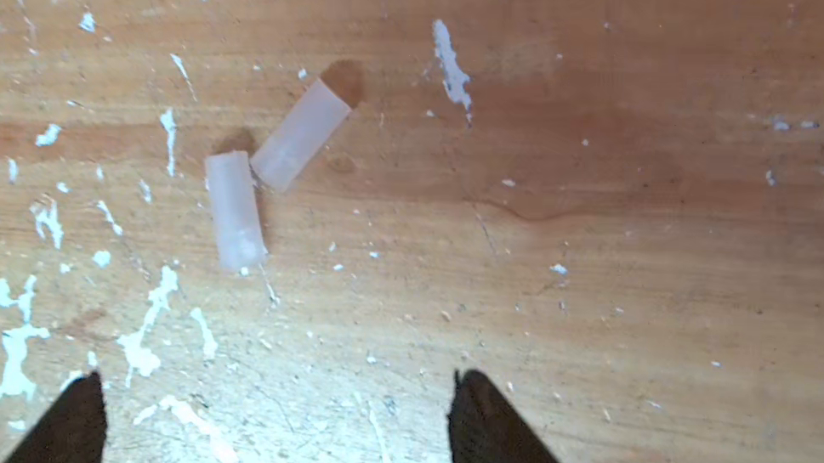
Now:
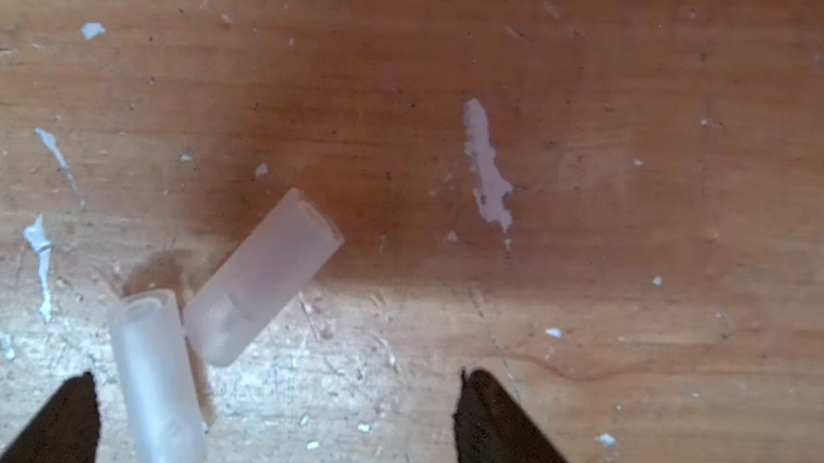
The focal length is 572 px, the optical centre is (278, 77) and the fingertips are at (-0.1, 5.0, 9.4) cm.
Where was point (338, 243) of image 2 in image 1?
[348, 112]
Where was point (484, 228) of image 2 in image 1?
[451, 107]
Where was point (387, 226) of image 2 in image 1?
[384, 107]
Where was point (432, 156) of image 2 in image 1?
[412, 59]
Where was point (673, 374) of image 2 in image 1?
[607, 216]
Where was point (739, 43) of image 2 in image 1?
out of view
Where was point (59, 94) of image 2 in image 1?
[184, 33]
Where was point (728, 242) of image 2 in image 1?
[638, 112]
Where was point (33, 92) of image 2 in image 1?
[171, 32]
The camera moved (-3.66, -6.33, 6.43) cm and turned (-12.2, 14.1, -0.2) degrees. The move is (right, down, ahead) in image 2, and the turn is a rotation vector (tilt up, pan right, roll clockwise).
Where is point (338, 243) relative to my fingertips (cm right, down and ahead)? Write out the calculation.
In image 1: (348, 112)
Lens distortion: small
Without the rotation = (348, 112) rotated by (12.2, -14.1, 0.2) degrees = (206, -11)
Parallax in y = -11 - 243 = -254 px
Pixels from centre = -11 - 77 = -88 px
Depth = (focal length * move down - pixels from centre * move ahead) / parallax = (572 * (-6.33) - (-88) * 6.43) / (-254) = (-3620.76 - (-565.84)) / (-254) = -3054.92 / (-254) = 12.0 cm
Right of the camera: about 1.3 cm
Down from the camera: about 3.3 cm
From the fingertips = (right, down, depth) - fingertips = (1.3, 3.3, 12.0) - (-0.1, 5.0, 9.4) = (1.4, -1.7, 2.6) cm
Between the fingers? no
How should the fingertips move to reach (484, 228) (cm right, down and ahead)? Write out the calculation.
In image 1: (451, 107)
Lens distortion: small
Without the rotation = (451, 107) rotated by (12.2, -14.1, 0.2) degrees = (306, -15)
Parallax in y = -15 - 228 = -243 px
Pixels from centre = -15 - 77 = -92 px
Depth = (focal length * move down - pixels from centre * move ahead) / parallax = (572 * (-6.33) - (-92) * 6.43) / (-243) = (-3620.76 - (-591.56)) / (-243) = -3029.2 / (-243) = 12.5 cm
Right of the camera: about 4.5 cm
Down from the camera: about 3.1 cm
From the fingertips = (right, down, depth) - fingertips = (4.5, 3.1, 12.5) - (-0.1, 5.0, 9.4) = (4.6, -1.9, 3.1) cm
Between the fingers? no
